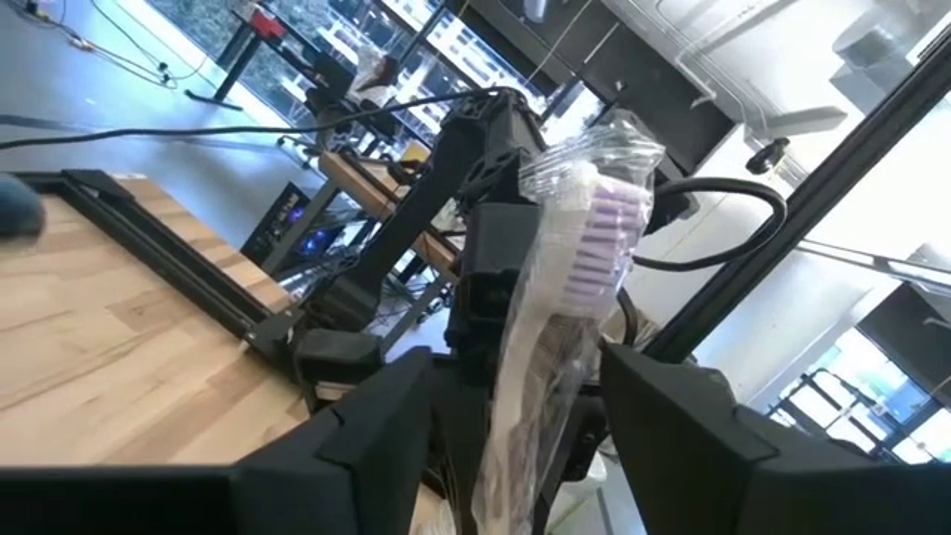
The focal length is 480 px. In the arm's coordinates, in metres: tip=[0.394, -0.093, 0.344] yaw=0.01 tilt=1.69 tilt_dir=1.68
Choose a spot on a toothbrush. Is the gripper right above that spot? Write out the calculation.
Toothbrush: pixel (596, 214)
Going straight down, the gripper lands at: (517, 361)
Gap right in the picture ≈ -0.014 m, ignoring height (the point only appears right of the landing spot because of the viewpoint)
Gap up in the picture ≈ -0.017 m, ignoring height (the point only appears above the landing spot because of the viewpoint)
Picture right, in the arm's axes = (cos(yaw), sin(yaw)) = (cos(0.01), sin(0.01)) = (1.000, 0.010)
Picture up, in the arm's axes = (-sin(yaw), cos(yaw)) = (-0.010, 1.000)
Move = gap right × picture right + gap up × picture up = -0.014 × (1.000, 0.010) + (-0.017) × (-0.010, 1.000) = (-0.014, -0.017) m
Goal = tip + move = (0.394, -0.093) + (-0.014, -0.017) = (0.380, -0.110) m
Distance to move = √((-0.014)² + (-0.017)²) = 0.022 m
Lined up (within 0.02 m)? 0.022 ≥ 0.02, so no
